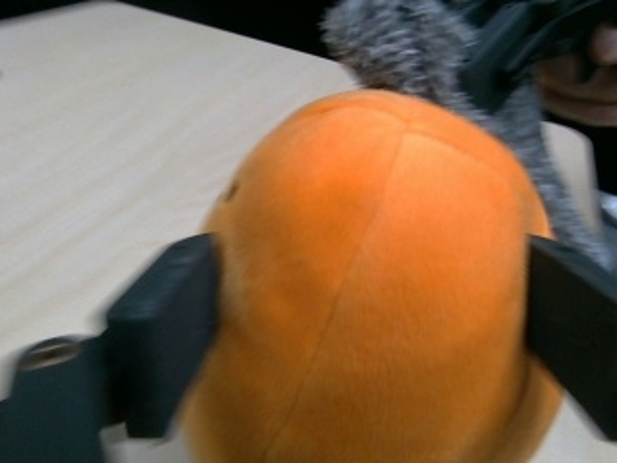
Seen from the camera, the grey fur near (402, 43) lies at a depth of 0.12 m.
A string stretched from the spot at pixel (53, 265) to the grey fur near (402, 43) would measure 0.20 m.
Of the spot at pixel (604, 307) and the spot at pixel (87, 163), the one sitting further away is the spot at pixel (87, 163).
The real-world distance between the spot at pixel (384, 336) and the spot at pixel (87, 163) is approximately 0.28 m.
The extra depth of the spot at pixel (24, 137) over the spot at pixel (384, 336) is 0.23 m.
